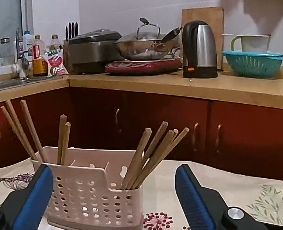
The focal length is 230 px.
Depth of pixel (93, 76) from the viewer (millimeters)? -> 1106
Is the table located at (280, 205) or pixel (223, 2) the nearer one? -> table located at (280, 205)
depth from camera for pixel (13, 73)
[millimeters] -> 1333
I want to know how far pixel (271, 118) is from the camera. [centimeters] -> 60.3
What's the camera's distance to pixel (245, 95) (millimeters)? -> 625
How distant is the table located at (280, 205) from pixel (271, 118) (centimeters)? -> 28.5
